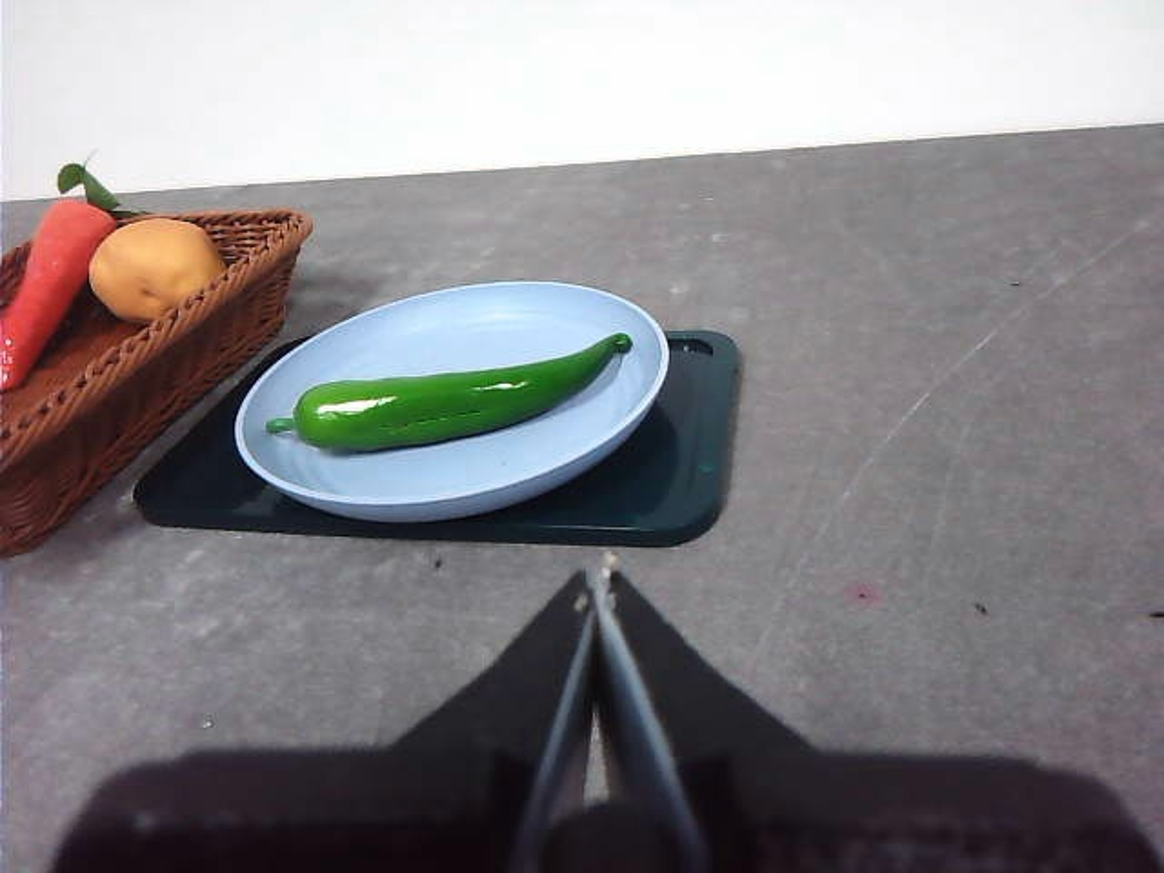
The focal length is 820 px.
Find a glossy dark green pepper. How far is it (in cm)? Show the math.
Position in the image: (444, 401)
Opposite edges: (268, 432), (595, 376)
Size in pixels = √((595 − 268)² + (432 − 376)²) = 332 px
Real size ≈ 15.2 cm
Depth = focal length × real size / size in pixels = 820 × 15.2 / 332 = 37.5 cm
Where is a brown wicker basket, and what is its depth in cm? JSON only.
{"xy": [111, 391], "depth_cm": 36.7}
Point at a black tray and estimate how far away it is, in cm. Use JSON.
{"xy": [684, 471], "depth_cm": 34.2}
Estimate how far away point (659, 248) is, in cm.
55.0
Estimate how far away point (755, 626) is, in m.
0.275
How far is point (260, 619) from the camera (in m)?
0.307
